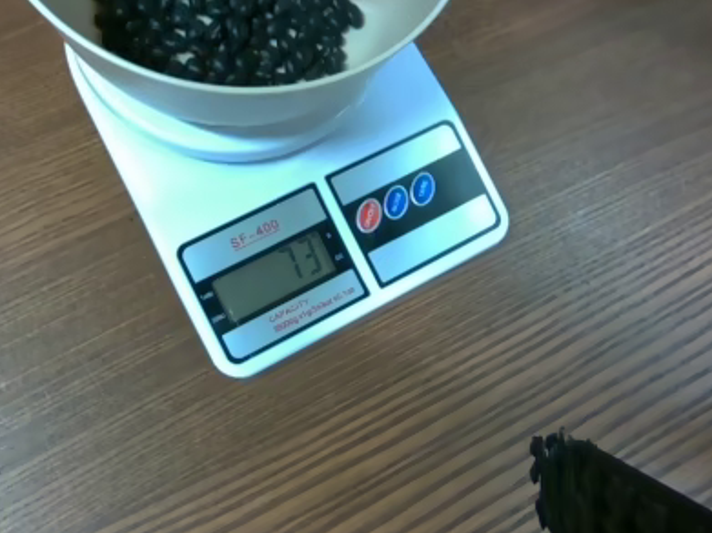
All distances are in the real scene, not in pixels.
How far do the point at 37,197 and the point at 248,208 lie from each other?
3.86 inches

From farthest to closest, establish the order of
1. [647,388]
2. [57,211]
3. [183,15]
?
[647,388], [57,211], [183,15]

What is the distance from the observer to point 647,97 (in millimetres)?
338

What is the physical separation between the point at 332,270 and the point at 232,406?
2.90 inches

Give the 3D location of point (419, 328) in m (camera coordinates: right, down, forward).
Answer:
(0.028, 0.029, 0.281)

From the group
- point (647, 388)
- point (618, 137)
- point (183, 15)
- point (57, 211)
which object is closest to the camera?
point (183, 15)

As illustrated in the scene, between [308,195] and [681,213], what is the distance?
20.0 centimetres

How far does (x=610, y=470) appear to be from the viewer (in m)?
0.09

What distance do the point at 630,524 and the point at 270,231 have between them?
0.624ft

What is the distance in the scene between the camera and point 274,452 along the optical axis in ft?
0.83

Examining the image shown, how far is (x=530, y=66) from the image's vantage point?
32.5 centimetres

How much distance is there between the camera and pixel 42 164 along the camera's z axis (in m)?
0.25

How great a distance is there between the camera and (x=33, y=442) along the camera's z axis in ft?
0.76

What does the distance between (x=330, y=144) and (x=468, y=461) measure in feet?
0.51

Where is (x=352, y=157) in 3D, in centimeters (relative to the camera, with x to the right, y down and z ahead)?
(-0.3, -4.9, 26.6)

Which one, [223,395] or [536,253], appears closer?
[223,395]

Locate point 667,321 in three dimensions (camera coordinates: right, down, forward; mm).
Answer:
(152, 27, 312)

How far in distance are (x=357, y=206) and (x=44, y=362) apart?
5.97 inches

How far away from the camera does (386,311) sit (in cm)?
27.9

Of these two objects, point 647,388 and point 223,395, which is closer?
point 223,395

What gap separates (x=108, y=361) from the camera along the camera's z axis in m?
0.24

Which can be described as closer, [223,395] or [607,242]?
[223,395]

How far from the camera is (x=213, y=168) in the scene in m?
0.25
